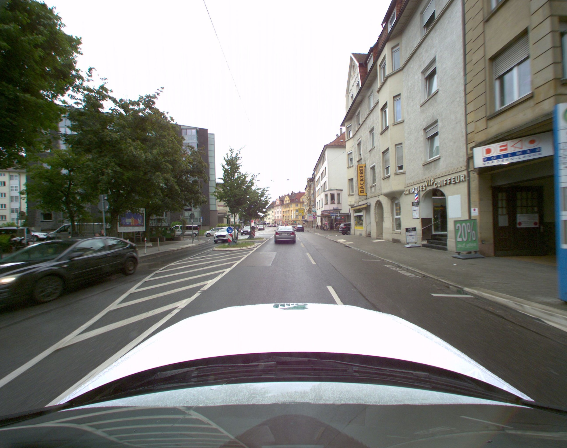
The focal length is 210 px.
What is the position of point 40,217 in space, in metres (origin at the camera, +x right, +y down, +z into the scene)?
(-37.52, -0.80, 32.23)

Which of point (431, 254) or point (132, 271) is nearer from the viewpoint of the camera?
point (132, 271)

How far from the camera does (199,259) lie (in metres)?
9.93

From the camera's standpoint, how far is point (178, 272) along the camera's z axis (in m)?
7.45

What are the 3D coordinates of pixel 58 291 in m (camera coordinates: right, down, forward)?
(-5.48, 1.61, 5.08)

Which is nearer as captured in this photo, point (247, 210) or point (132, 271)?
point (132, 271)

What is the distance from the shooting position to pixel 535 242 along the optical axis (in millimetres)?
8338

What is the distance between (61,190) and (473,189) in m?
31.4

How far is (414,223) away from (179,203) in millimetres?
23365

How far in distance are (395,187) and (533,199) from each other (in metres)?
6.29

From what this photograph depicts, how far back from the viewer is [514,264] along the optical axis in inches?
270

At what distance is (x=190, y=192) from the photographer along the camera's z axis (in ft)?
75.9

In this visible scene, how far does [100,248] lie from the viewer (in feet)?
22.2

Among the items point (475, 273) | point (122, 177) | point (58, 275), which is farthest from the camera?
point (122, 177)

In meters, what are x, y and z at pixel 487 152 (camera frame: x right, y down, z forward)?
(6.58, -2.27, 6.96)

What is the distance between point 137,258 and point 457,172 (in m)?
13.7

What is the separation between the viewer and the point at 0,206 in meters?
58.1

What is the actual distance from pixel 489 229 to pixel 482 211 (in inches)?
30.4

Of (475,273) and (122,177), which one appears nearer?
(475,273)

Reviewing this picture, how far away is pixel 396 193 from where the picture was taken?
14.1 metres

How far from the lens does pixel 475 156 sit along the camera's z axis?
23.5 ft

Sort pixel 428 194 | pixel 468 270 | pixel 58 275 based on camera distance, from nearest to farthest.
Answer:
pixel 58 275, pixel 468 270, pixel 428 194

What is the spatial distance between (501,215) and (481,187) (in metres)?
1.35
